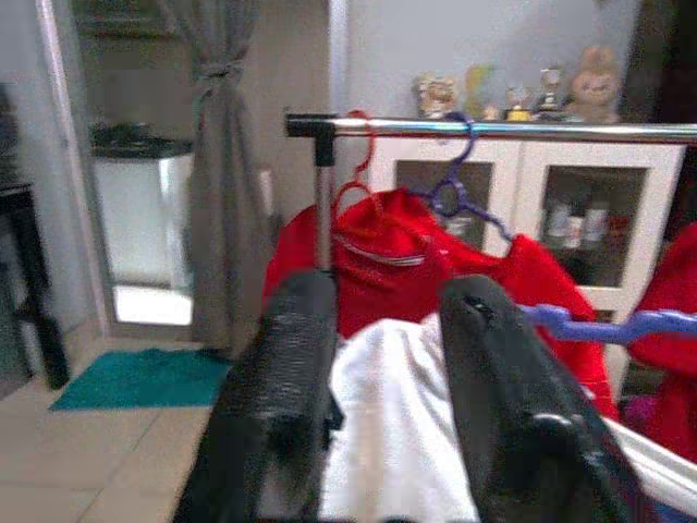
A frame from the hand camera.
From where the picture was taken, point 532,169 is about 102.7 cm away.
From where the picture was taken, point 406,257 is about 45.7 cm away.
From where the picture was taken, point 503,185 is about 104.5 cm away.
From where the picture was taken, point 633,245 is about 105.0 cm away.
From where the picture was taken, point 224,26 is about 125.3 cm away.
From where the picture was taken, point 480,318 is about 7.5 cm away.
